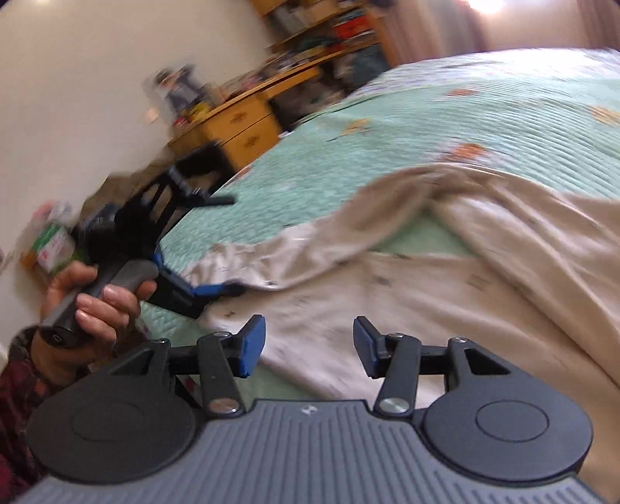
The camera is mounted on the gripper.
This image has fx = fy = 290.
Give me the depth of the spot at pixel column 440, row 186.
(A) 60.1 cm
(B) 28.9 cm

B

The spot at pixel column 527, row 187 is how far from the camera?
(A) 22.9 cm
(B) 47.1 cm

A

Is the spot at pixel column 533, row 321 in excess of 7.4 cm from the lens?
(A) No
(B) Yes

B

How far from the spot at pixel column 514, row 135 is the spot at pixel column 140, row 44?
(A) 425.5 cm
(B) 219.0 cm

B

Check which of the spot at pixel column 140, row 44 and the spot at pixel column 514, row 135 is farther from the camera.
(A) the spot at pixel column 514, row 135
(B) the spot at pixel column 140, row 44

B

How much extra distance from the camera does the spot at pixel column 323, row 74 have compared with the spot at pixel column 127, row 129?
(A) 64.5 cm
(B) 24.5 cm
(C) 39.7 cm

A

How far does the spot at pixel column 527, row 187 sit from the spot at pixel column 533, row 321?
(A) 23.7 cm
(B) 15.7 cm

B

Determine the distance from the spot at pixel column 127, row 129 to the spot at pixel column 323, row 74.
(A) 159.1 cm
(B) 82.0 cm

A

